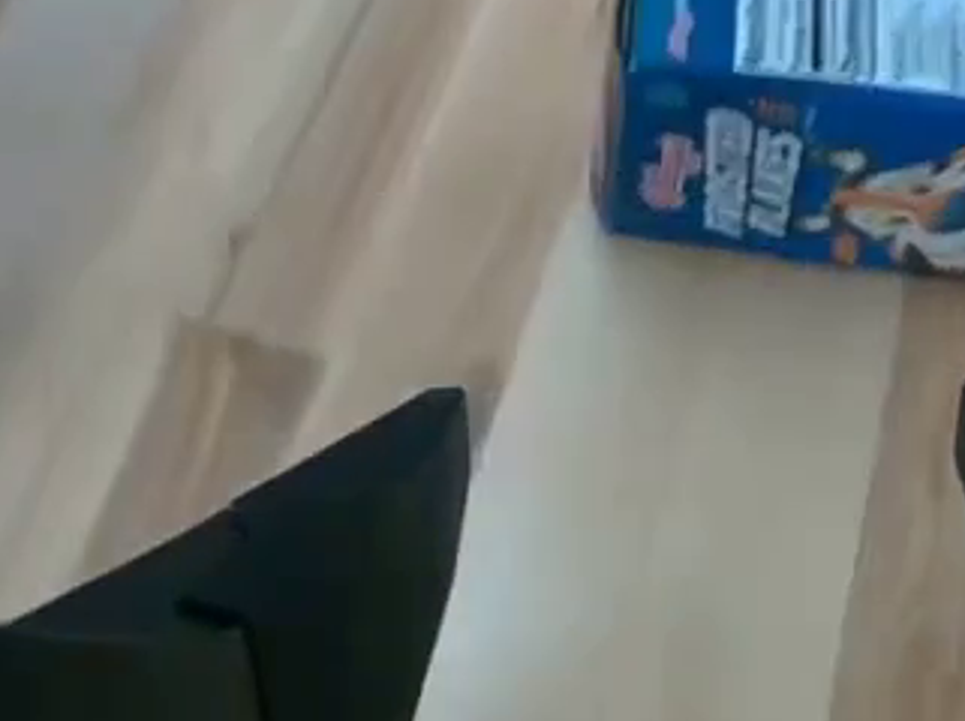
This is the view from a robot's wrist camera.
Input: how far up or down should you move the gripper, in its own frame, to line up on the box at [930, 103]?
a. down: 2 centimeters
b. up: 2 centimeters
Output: b
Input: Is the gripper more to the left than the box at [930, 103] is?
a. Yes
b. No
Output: a
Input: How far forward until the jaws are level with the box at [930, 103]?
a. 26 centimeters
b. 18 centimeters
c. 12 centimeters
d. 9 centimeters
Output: d
